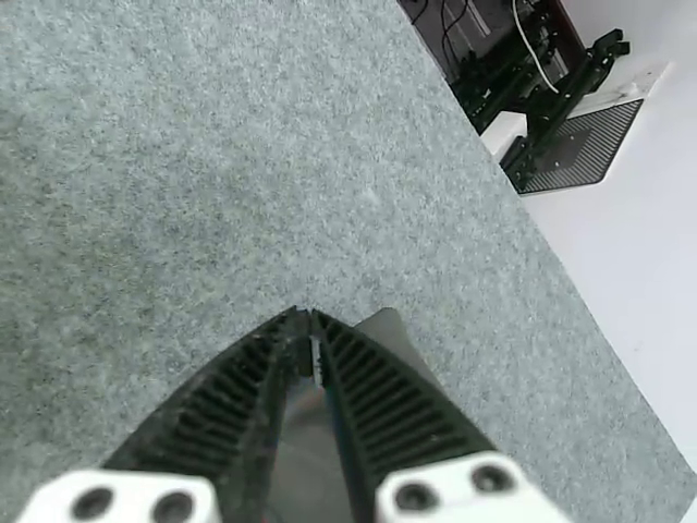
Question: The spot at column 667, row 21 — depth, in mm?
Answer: 1206

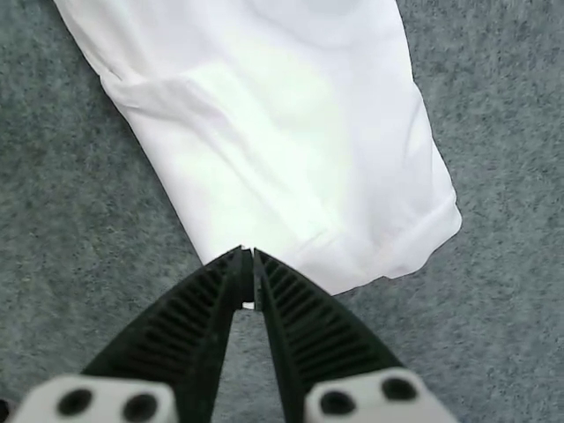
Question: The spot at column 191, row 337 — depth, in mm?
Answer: 91

